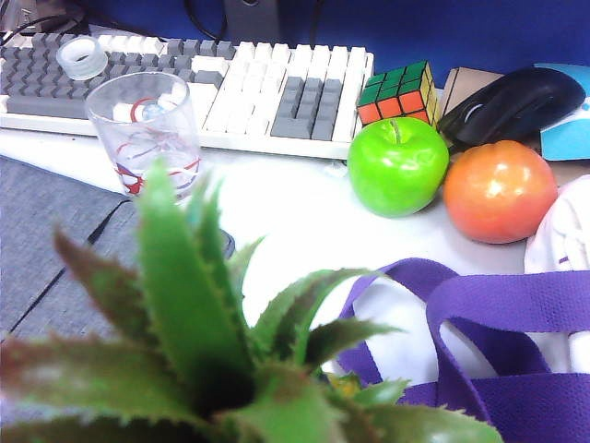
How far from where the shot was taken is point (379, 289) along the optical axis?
0.310m

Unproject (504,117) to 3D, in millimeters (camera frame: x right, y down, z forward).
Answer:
(164, -82, 338)

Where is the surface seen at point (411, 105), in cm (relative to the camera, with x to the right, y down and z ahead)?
(9.5, -9.7, 35.8)

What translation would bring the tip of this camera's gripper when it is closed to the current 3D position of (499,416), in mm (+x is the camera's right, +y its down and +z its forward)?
(111, 63, 119)

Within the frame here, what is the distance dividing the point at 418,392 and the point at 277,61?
0.342m

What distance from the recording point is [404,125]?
1.099 feet

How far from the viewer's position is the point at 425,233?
0.348 m

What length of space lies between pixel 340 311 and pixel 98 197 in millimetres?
215

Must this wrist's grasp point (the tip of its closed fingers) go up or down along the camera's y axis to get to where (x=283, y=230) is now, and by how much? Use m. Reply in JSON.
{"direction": "up", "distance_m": 0.029}

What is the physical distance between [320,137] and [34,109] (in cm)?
29.3

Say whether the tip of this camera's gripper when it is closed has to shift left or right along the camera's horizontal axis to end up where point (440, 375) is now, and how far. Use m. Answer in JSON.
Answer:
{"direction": "right", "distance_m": 0.087}

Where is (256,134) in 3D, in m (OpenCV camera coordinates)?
(-0.040, -0.080, 0.388)

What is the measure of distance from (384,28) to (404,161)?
23.6 cm

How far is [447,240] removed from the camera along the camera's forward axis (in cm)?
34.3

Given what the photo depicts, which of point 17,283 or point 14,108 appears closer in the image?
point 17,283

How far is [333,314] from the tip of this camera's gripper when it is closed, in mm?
202

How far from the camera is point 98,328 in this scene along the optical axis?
10.34 inches

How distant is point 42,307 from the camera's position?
0.903 ft

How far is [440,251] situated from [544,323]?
11.8cm

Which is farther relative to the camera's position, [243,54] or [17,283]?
[243,54]

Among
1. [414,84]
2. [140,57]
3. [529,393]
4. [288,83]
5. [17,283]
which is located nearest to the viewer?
[529,393]

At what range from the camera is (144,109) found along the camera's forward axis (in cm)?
36.4

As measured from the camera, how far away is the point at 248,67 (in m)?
0.438

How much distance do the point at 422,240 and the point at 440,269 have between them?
0.066 metres

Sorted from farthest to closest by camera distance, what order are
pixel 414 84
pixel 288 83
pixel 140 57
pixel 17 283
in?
pixel 140 57 > pixel 288 83 > pixel 414 84 > pixel 17 283

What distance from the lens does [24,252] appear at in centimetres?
30.8

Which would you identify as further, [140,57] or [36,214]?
[140,57]
